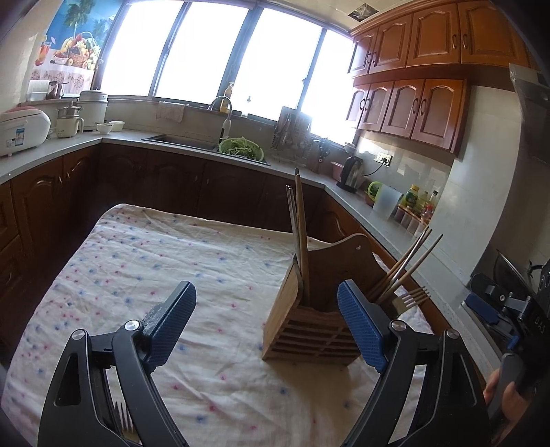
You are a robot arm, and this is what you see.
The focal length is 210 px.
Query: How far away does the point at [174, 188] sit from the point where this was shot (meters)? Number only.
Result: 1.147
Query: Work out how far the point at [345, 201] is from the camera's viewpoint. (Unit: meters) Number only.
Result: 1.011
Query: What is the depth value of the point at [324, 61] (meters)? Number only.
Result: 1.475
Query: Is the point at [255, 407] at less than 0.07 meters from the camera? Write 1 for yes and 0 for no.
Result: 0
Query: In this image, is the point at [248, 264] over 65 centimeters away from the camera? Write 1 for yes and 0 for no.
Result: 0
